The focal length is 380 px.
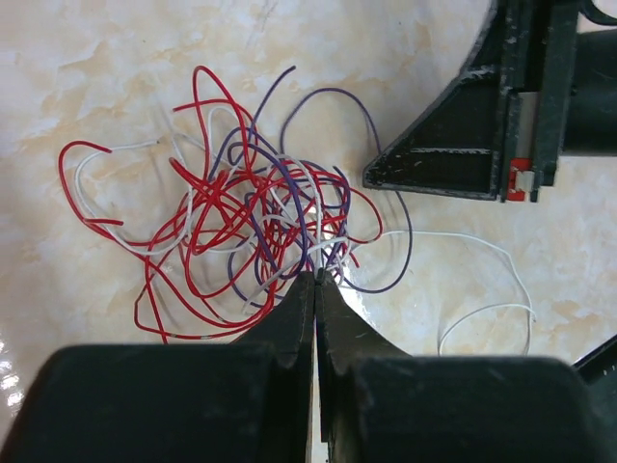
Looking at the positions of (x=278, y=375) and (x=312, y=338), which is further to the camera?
(x=312, y=338)

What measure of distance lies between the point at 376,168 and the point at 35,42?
196mm

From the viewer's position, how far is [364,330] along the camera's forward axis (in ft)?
0.286

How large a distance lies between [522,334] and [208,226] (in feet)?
0.792

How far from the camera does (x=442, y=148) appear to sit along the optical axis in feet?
0.670

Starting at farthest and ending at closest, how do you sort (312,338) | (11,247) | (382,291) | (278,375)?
(382,291)
(11,247)
(312,338)
(278,375)

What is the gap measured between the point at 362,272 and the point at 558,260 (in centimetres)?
17.3

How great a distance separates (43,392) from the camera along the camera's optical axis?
3.2 centimetres

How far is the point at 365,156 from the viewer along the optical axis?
250 millimetres

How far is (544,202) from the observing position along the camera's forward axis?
0.296 metres

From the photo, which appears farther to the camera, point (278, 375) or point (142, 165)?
point (142, 165)

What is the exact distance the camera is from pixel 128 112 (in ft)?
0.675

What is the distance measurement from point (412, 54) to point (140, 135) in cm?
19.0

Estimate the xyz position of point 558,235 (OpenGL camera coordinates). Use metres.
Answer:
(0.197, -0.003, -0.299)

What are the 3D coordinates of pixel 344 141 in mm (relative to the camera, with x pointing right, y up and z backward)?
(20, 59, -245)

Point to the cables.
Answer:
(241, 212)

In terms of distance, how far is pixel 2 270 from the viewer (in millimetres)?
183

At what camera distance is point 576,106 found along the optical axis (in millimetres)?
163
